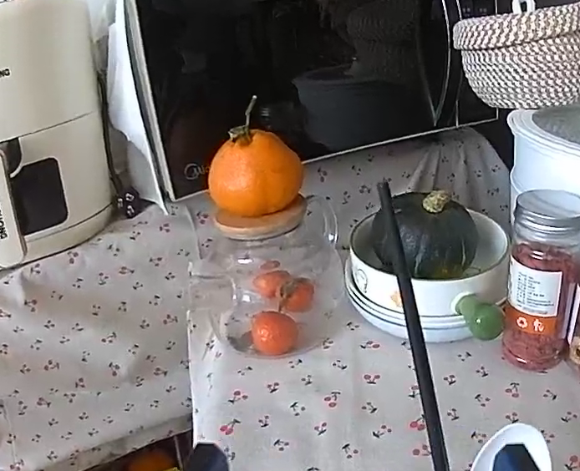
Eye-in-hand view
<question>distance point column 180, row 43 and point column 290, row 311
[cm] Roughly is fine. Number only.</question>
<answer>29</answer>
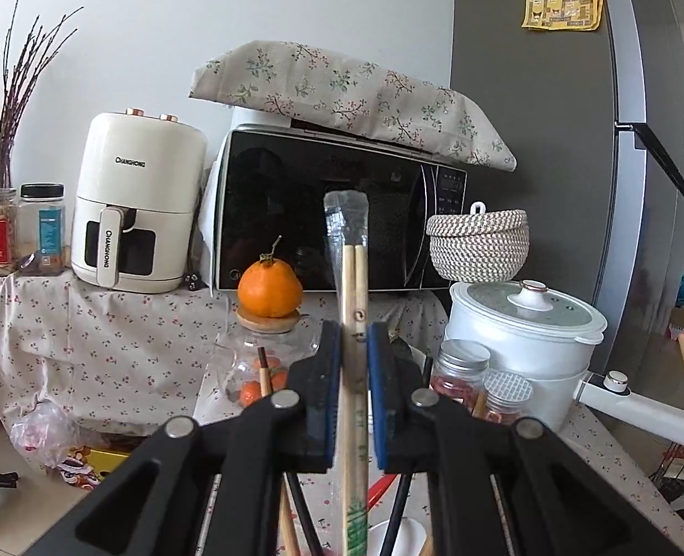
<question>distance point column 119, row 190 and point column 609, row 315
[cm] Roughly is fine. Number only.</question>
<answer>88</answer>
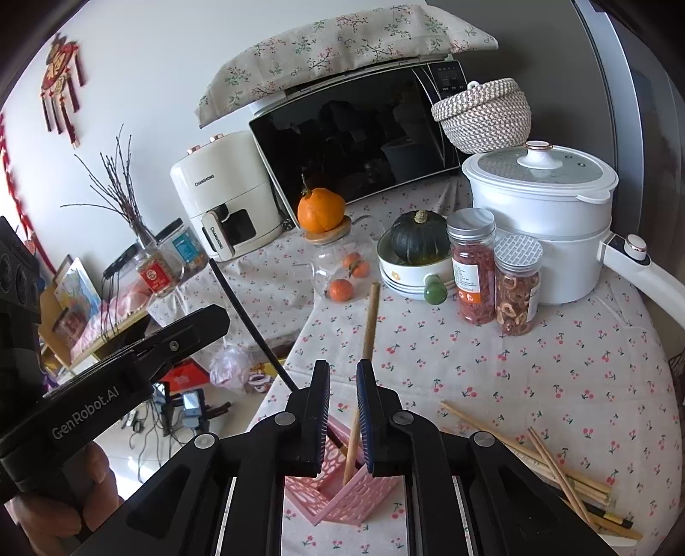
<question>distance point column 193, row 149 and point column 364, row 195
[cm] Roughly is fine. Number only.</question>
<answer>45</answer>
